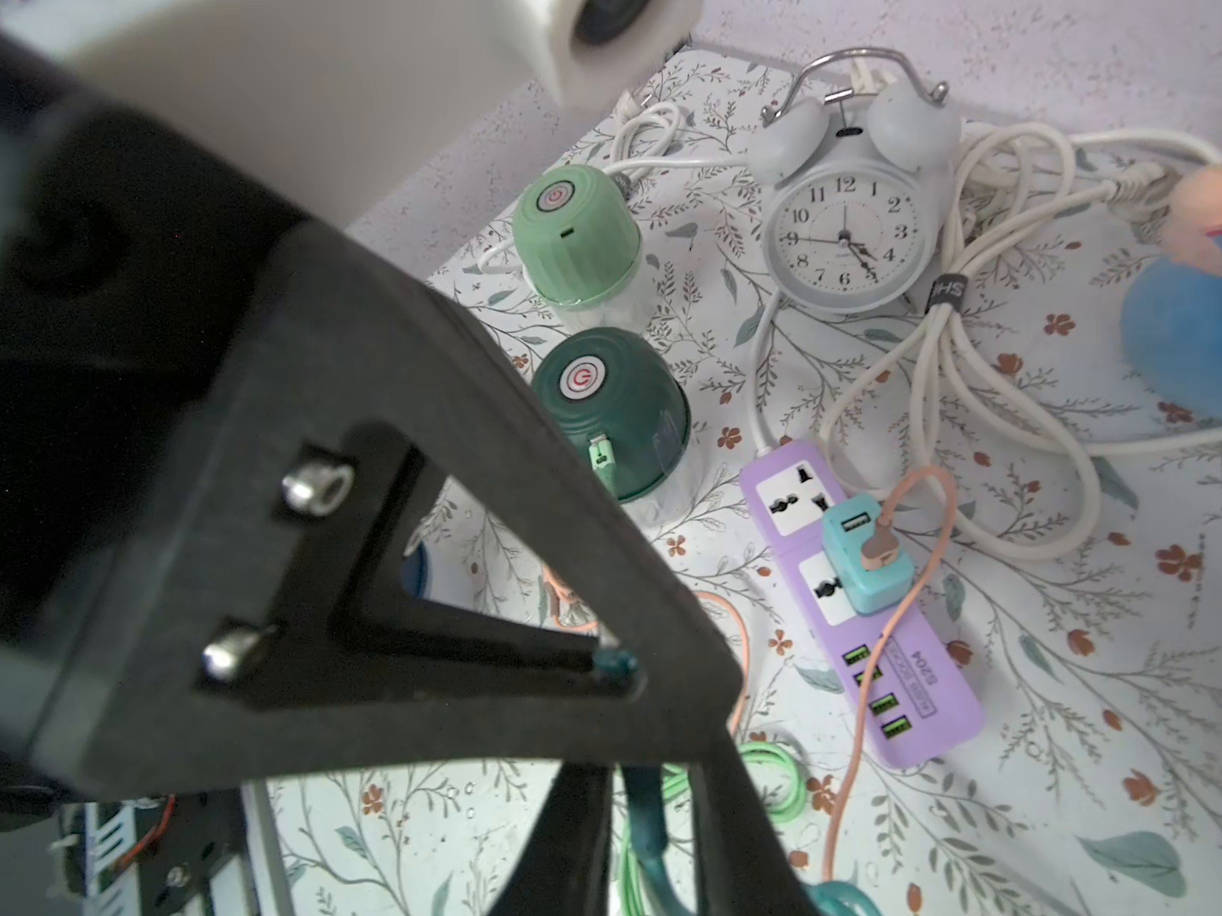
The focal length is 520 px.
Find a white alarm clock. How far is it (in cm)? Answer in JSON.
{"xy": [851, 155], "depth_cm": 28.1}
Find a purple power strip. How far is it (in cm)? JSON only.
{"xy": [928, 715], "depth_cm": 22.9}
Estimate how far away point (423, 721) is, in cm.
6.7
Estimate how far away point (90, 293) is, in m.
0.040
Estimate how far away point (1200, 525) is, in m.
0.253
